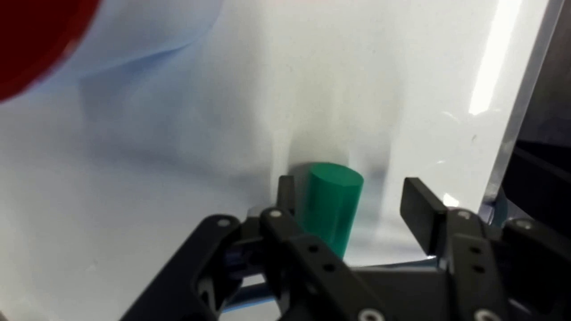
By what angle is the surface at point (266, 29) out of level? approx. 0 deg
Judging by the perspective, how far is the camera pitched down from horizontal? approx. 71 deg
